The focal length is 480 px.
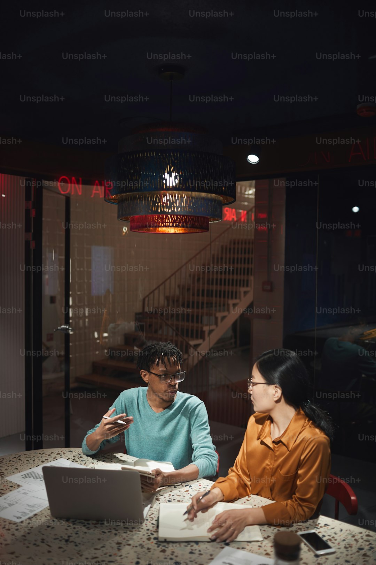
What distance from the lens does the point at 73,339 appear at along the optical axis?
4484mm

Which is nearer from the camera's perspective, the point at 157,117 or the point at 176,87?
the point at 176,87

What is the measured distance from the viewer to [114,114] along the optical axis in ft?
11.1

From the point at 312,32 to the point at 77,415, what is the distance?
375 centimetres

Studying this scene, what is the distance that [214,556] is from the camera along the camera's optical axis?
1540 millimetres

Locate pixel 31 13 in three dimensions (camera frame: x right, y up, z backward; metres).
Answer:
(-0.66, 1.14, -2.04)

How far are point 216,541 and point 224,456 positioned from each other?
2739mm

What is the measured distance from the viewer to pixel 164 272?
14.9 feet

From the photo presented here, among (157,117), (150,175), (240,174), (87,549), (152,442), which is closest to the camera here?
(87,549)

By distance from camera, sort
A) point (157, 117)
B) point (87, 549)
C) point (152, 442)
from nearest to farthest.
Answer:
point (87, 549) < point (152, 442) < point (157, 117)

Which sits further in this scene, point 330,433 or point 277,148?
point 277,148

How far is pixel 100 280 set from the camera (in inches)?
178

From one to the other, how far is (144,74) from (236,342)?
2490 millimetres

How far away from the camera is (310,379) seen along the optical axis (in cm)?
395

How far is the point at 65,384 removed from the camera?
4.48m

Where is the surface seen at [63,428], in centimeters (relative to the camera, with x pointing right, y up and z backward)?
(-116, -136, -448)

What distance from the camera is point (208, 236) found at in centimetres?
446

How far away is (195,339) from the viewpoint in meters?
4.56

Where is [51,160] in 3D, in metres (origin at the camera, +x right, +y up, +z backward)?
(-1.22, 1.09, -4.29)

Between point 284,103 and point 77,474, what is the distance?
8.15 ft

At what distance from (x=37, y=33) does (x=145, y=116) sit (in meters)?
1.29

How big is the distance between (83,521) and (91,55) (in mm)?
2135
